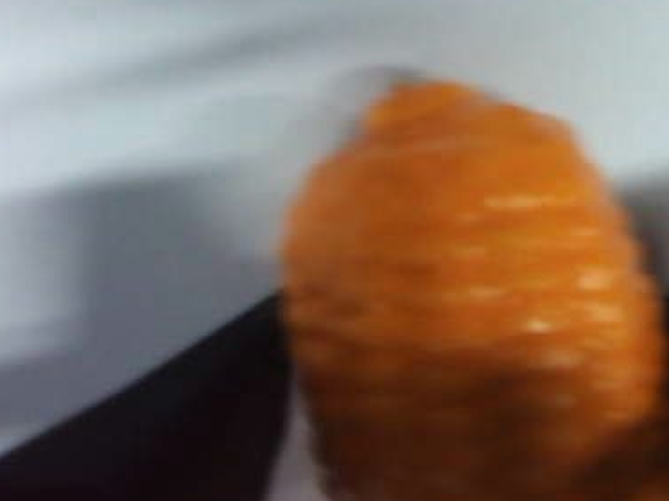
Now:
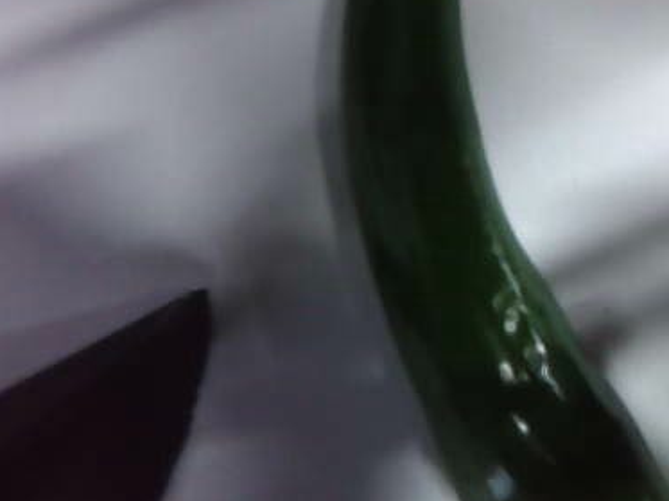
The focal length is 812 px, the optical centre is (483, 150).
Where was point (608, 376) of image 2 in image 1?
on the gripper
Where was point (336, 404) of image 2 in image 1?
on the gripper
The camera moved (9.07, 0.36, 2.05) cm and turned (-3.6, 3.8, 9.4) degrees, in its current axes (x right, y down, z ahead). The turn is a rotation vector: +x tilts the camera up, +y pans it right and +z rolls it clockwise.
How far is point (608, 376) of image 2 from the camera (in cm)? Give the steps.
In image 1: it moves with the camera, so can't triangulate
Depth ≈ 10.5 cm
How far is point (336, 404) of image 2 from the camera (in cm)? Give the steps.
In image 1: it moves with the camera, so can't triangulate
Depth ≈ 9.5 cm
